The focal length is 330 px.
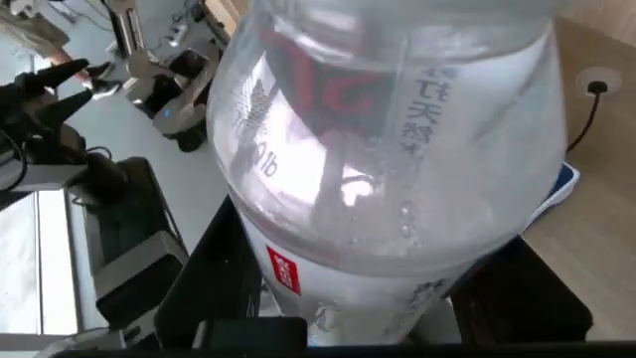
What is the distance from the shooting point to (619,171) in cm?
43.0

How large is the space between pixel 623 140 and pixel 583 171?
0.221 feet

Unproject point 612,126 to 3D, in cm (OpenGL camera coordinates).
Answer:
(42.1, 7.3, -45.7)

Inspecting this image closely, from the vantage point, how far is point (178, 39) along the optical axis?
1.79 metres

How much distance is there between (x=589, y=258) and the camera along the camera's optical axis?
40.3 cm

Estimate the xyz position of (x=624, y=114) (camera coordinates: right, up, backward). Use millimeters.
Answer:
(437, 90, -457)

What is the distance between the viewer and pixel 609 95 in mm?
475

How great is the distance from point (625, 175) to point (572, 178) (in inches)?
2.48

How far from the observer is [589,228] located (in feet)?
1.36

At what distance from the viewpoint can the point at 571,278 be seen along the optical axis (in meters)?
0.40

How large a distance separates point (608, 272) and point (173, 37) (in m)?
2.05

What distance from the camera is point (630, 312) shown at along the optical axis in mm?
369

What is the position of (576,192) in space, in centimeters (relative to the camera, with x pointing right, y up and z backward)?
(35.6, -2.0, -43.9)

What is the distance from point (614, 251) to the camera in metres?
0.40

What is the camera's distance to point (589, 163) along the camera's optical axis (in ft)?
1.47
